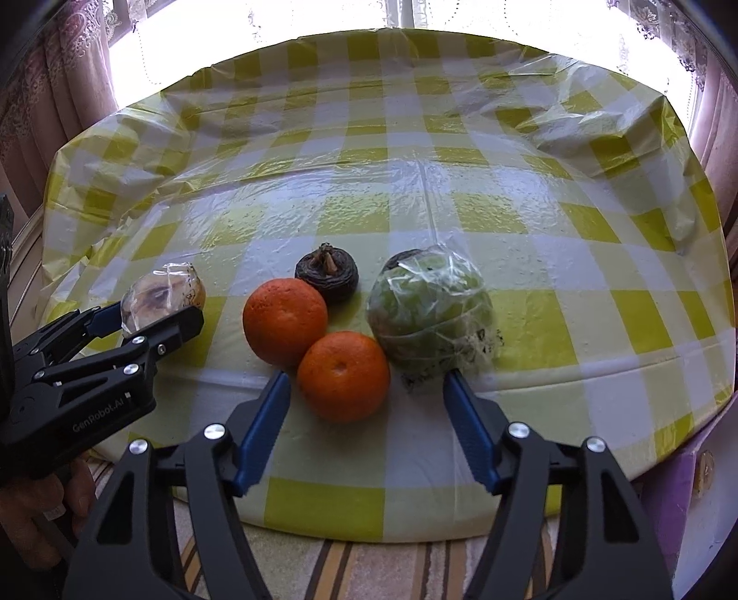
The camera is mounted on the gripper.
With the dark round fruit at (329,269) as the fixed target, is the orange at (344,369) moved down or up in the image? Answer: up
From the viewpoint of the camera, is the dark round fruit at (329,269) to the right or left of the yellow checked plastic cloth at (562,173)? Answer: left
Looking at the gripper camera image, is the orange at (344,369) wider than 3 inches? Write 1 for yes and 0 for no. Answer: 0
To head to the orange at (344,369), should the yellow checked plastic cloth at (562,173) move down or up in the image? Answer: down
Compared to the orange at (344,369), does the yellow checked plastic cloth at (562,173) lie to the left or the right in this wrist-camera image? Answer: right
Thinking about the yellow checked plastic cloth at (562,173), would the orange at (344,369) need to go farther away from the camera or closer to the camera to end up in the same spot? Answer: farther
